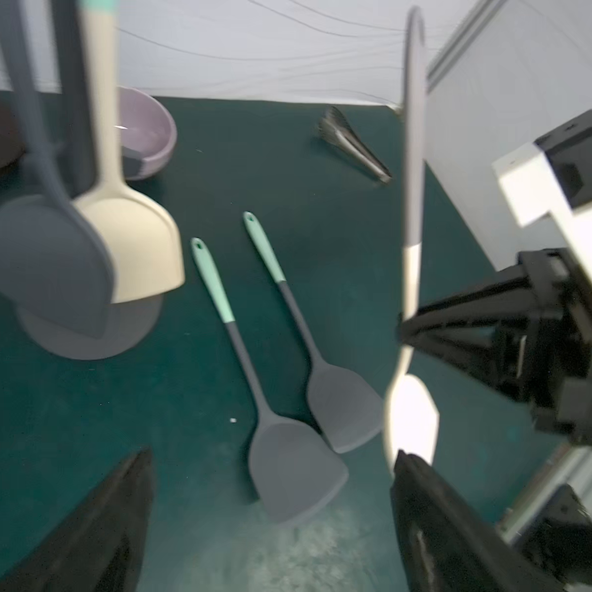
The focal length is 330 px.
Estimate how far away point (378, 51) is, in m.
0.642
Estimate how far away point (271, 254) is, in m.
0.464
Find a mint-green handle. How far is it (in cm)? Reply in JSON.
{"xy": [253, 227], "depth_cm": 47.3}
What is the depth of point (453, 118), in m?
0.736
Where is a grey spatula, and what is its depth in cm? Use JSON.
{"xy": [299, 473], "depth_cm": 34.0}
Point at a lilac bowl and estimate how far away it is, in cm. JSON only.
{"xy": [148, 132], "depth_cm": 43.2}
